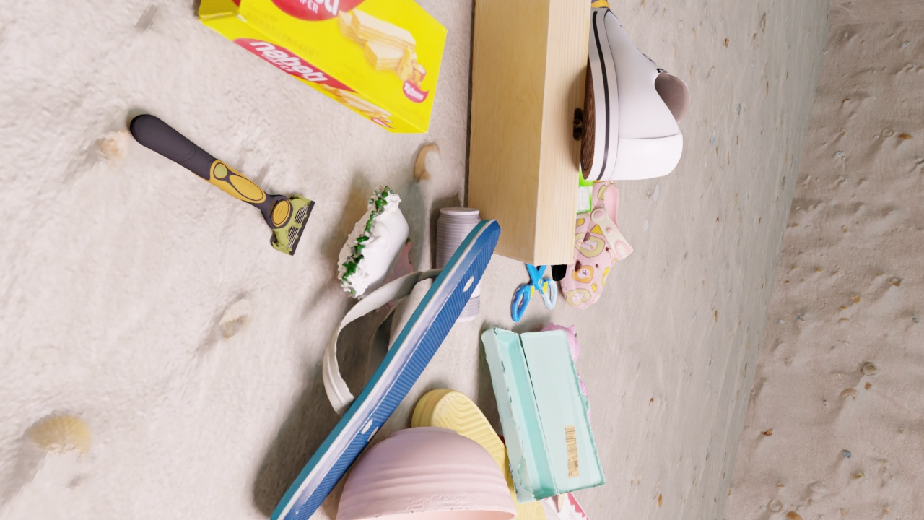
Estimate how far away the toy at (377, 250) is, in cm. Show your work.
Edge pixels: (398, 195), (346, 292)
True span across the line of sight: about 9.2 cm
Apparent span = sqrt((398 - 346)^2 + (292 - 195)^2) = 110 px
Focal length: about 660 px
Depth = focal length * true span / apparent span = 660 * 9.2 / 110 = 55.2 cm
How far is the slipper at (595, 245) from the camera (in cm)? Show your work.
Edge pixels: (615, 183), (582, 308)
True span across the line of sight: about 17.7 cm
Apparent span = sqrt((615 - 582)^2 + (308 - 183)^2) = 129 px
Depth = focal length * true span / apparent span = 660 * 17.7 / 129 = 90.6 cm
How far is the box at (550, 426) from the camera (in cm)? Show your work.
Edge pixels: (525, 332), (562, 494)
True span across the line of sight: about 18.7 cm
Apparent span = sqrt((562 - 525)^2 + (494 - 332)^2) = 166 px
Depth = focal length * true span / apparent span = 660 * 18.7 / 166 = 74.3 cm
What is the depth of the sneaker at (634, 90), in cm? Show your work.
Edge pixels: (603, 0), (590, 179)
True span across the line of sight: about 16.8 cm
Apparent span = sqrt((603 - 590)^2 + (179 - 0)^2) = 179 px
Depth = focal length * true span / apparent span = 660 * 16.8 / 179 = 61.9 cm
